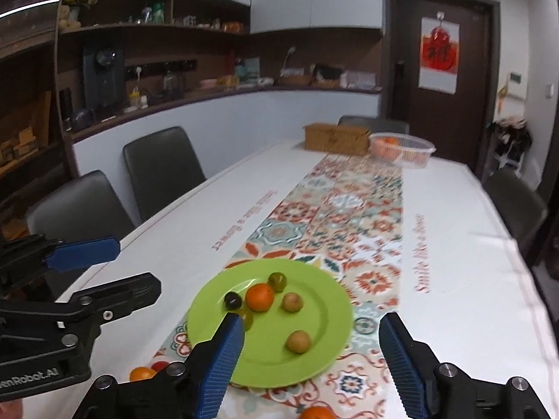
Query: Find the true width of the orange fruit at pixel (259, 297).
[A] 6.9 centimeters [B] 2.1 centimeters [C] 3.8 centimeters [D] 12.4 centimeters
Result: C
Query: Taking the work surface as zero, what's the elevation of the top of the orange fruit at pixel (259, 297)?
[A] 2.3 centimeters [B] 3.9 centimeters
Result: B
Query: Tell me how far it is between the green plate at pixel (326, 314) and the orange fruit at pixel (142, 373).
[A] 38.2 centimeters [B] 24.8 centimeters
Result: B
